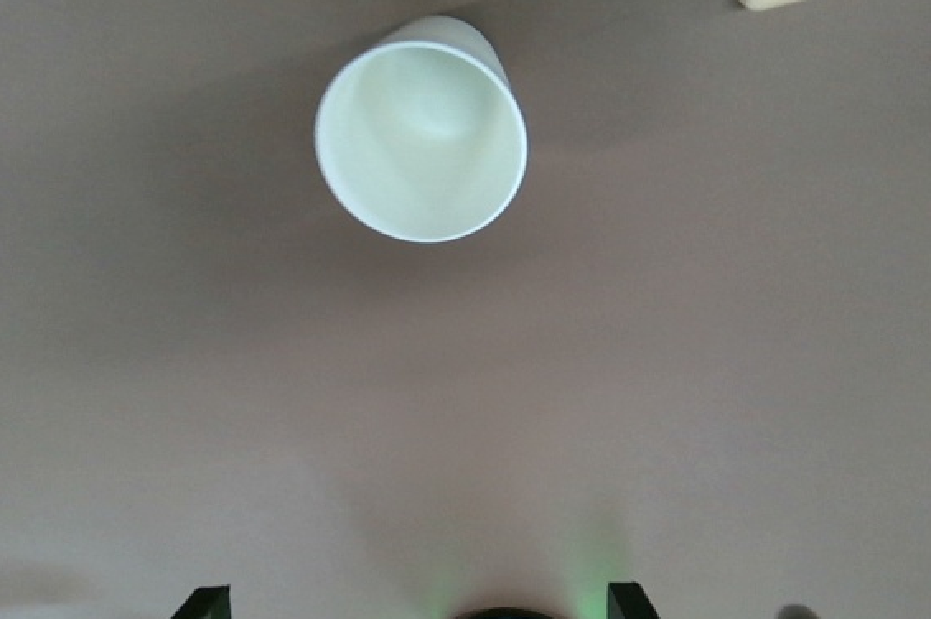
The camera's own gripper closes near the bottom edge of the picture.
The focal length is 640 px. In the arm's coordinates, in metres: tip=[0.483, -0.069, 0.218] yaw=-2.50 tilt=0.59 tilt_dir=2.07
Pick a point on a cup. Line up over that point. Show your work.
Cup: at (419, 121)
Where the gripper would land: (474, 204)
Offset right in the image ~ -0.025 m
Offset up in the image ~ 0.046 m
Image right, in the arm's axes = (cos(yaw), sin(yaw)) = (cos(-2.50), sin(-2.50)) = (-0.801, -0.598)
Image up, in the arm's axes = (-sin(yaw), cos(yaw)) = (0.598, -0.801)
Move = offset right * image right + offset up * image up = -0.025 * (-0.801, -0.598) + 0.046 * (0.598, -0.801) = (0.048, -0.022) m
New position = tip + move = (0.483, -0.069) + (0.048, -0.022) = (0.531, -0.091) m
Length of the move = sqrt(0.048**2 + (-0.022)**2) = 0.053 m
Lined up to begin with (within 0.02 m)? 0.053 >= 0.02, so no
